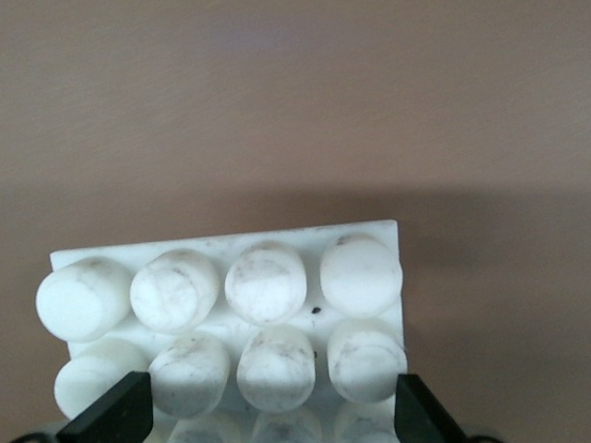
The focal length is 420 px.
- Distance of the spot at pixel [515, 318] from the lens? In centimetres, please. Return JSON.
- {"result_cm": 15.7}
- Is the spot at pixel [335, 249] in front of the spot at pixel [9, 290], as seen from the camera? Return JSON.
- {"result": true}
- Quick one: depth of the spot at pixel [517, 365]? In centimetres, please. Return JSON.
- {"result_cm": 15.9}
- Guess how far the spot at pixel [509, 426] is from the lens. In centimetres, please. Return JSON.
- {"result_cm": 16.2}
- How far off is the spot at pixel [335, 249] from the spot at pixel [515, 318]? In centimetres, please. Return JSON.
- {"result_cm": 8.0}
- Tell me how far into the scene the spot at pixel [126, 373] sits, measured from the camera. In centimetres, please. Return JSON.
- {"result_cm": 14.6}
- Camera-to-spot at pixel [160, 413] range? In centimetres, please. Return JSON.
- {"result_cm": 15.7}
